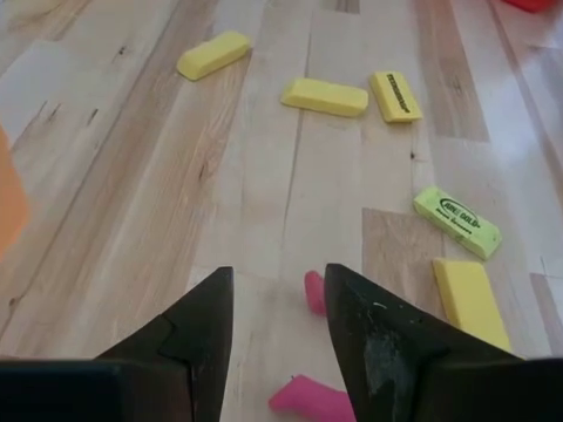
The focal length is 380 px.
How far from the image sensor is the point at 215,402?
76 millimetres

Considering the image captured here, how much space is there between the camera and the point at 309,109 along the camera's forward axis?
273 mm

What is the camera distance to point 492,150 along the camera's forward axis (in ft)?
0.888

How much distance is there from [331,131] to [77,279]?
0.181 metres

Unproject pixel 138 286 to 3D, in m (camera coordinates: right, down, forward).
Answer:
(-0.070, 0.037, 0.182)

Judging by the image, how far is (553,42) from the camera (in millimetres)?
367

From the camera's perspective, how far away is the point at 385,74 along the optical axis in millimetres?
291

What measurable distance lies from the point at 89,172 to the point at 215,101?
0.101 m

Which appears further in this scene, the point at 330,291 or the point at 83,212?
the point at 83,212

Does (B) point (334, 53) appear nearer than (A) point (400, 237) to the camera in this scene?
No

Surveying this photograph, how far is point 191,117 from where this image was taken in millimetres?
256

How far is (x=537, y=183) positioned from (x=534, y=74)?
131 mm

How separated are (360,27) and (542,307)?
267 mm

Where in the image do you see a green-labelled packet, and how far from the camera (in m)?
(456, 220), 0.222 m

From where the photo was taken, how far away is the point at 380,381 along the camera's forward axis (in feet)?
0.242

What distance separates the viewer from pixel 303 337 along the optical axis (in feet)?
0.585

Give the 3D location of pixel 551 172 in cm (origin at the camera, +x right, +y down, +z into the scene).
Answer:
(17.7, -2.5, 26.4)

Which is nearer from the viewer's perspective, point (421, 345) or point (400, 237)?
point (421, 345)
